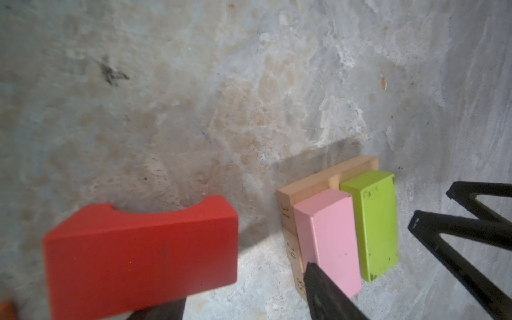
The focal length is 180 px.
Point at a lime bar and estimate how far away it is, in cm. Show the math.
Location: (374, 222)
Opposite edges: (360, 166), (389, 268)
Apparent span = √((389 - 360)² + (268 - 166)²) = 106 px
Physical span ≈ 6.7 cm
Distance = focal length × physical span / apparent span = 180 × 6.7 / 106 = 11.4 cm
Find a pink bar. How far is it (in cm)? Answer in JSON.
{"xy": [329, 240], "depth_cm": 9.6}
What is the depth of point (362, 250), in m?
0.110
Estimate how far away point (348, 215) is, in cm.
9.9
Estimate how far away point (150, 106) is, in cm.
8.3
